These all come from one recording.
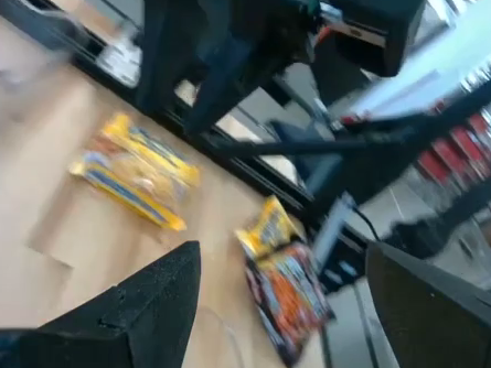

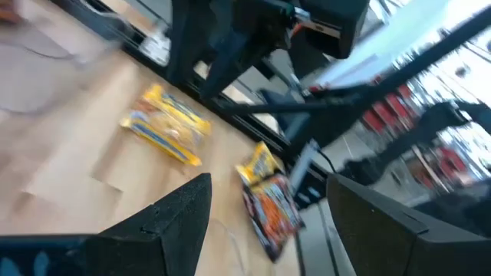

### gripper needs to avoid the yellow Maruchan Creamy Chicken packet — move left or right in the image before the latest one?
right

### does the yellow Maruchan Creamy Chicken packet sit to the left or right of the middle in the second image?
left

